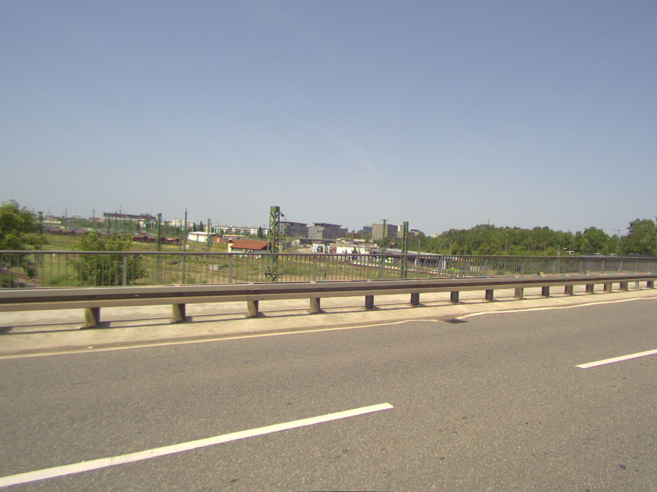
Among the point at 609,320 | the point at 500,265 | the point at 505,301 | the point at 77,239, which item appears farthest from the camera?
the point at 77,239

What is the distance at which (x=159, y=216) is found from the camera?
63223mm

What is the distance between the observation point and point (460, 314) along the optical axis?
889 centimetres

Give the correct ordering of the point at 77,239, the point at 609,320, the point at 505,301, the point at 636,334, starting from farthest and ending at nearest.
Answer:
the point at 77,239 > the point at 505,301 > the point at 609,320 > the point at 636,334

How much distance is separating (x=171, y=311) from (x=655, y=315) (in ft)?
34.9

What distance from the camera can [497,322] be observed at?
26.4 feet

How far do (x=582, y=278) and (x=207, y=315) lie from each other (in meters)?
11.8

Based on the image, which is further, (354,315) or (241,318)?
(354,315)

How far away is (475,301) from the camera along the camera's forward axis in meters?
10.1

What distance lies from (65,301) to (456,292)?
899cm

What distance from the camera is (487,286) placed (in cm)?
1093

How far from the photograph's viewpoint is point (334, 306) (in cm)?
859

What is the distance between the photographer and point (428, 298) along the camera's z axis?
398 inches

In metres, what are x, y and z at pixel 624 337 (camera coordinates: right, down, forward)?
(5.10, 1.51, 6.73)

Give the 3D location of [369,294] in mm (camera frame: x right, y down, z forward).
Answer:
(921, 1038, 9044)

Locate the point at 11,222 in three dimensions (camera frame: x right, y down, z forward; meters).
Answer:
(-25.32, -1.83, 33.53)

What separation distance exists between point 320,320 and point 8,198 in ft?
125

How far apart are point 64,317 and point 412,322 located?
6217 millimetres

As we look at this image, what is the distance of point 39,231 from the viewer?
33.7 m

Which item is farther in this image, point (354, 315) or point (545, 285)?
point (545, 285)

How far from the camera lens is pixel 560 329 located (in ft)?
24.0

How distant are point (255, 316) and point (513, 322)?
509 cm

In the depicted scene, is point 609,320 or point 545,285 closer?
point 609,320
